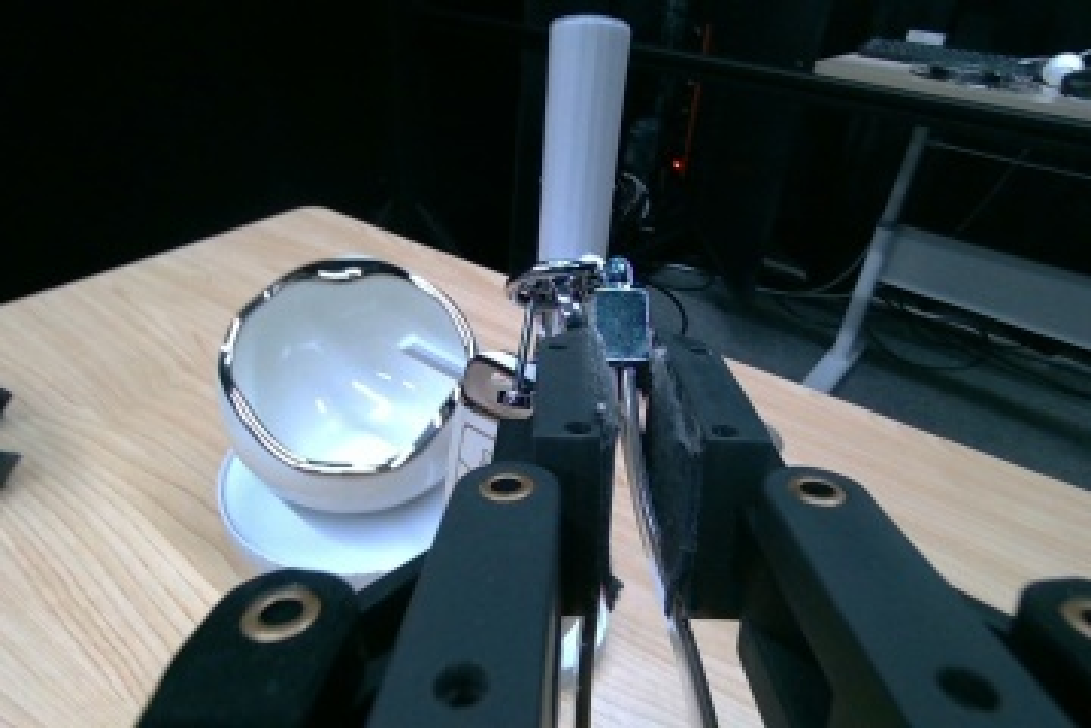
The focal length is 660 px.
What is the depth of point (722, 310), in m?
1.976
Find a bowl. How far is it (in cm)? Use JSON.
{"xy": [343, 377], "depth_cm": 38.5}
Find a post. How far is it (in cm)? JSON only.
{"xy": [580, 138], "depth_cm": 17.7}
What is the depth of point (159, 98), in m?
1.098
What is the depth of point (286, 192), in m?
1.361
